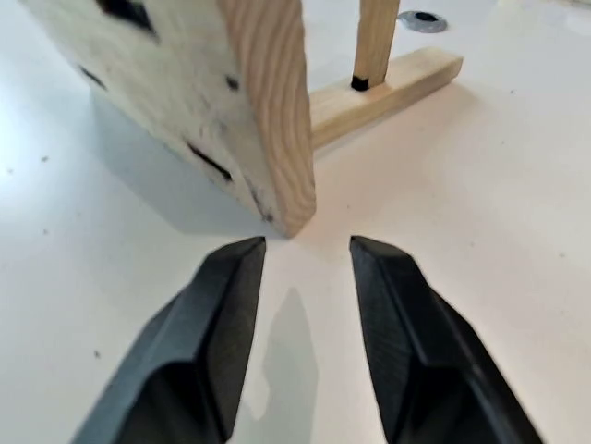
The surface at [325, 400] lies at a distance from the surface at [440, 95] of about 0.258 m.
The depth at the surface at [229, 398] is 0.065 m.
The depth at the surface at [295, 430] is 0.111 m.
Given the surface at [438, 19] and the surface at [301, 209], the farther one from the lens is the surface at [438, 19].
